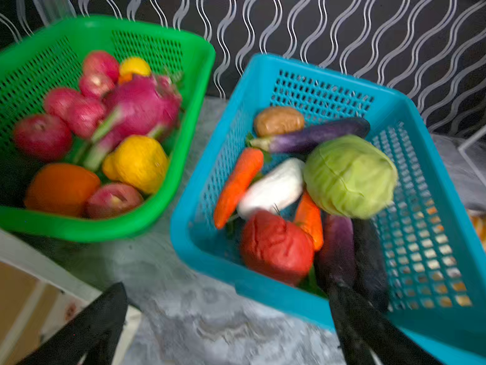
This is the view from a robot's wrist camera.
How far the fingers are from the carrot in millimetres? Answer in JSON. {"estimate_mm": 156}
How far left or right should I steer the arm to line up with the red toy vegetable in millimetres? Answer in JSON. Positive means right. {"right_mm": 45}
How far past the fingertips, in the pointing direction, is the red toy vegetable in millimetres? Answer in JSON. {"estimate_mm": 84}
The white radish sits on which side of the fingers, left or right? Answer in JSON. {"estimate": "right"}
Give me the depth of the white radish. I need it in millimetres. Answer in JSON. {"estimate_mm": 254}
